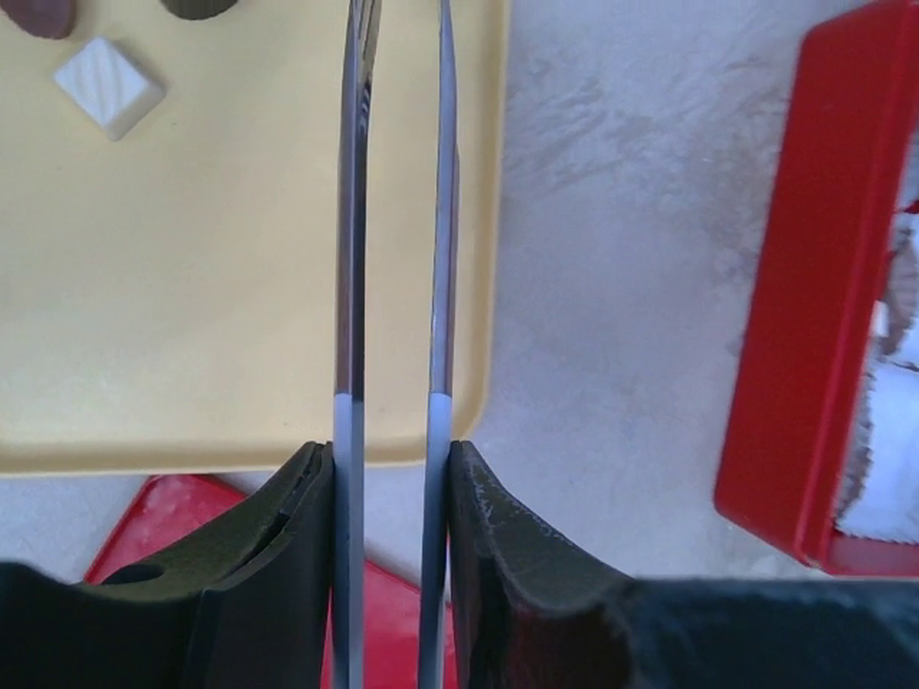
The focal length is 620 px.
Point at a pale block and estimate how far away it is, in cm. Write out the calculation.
Position in the image: (109, 86)
Edge pixels: (84, 109), (133, 63)
Size in the image = √((133 - 84)² + (109 - 63)²) = 67 px
Real size ≈ 2.4 cm
Distance from the camera = focal length × real size / size in the image = 620 × 2.4 / 67 = 22.2 cm
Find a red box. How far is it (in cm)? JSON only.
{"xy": [862, 71], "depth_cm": 25.5}
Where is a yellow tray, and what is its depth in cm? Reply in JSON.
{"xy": [114, 269], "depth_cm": 23.8}
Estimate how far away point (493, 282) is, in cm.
26.3
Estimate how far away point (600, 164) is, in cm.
27.7
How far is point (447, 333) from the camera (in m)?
0.141
